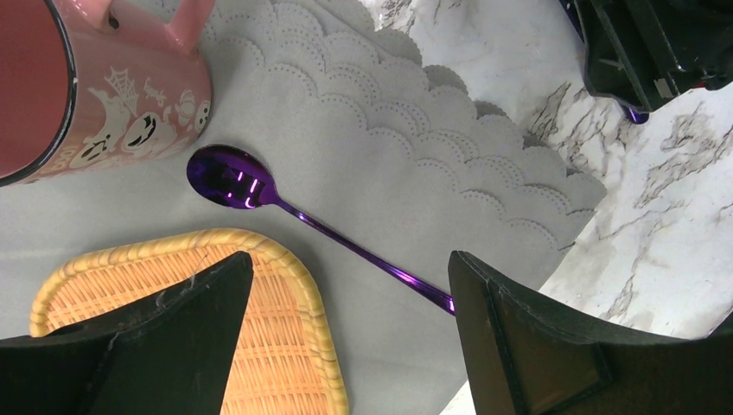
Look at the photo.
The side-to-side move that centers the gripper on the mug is 90 mm left.
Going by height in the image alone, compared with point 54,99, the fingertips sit lower.
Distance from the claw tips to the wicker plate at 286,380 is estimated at 173 mm.
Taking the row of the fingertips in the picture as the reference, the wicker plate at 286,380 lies below it.
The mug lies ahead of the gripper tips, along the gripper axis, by 44 mm.
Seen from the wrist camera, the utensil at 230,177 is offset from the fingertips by 76 mm left.
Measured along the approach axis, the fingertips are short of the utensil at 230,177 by 80 mm.
